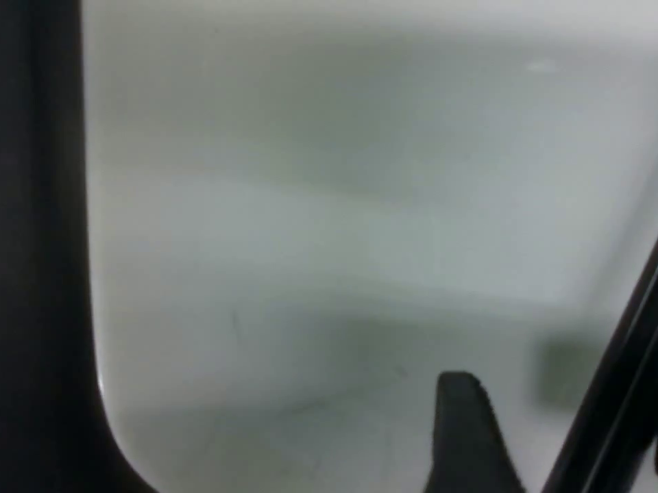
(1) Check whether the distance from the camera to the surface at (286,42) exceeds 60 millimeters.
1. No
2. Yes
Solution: 2
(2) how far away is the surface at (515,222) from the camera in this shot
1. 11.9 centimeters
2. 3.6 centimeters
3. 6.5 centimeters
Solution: 1
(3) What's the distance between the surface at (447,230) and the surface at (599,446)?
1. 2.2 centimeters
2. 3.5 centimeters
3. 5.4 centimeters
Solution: 3
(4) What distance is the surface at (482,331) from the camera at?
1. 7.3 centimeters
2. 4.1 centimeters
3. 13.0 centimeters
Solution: 3
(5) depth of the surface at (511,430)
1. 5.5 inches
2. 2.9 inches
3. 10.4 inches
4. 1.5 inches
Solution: 1
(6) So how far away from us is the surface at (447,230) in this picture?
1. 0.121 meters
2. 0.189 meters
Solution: 1
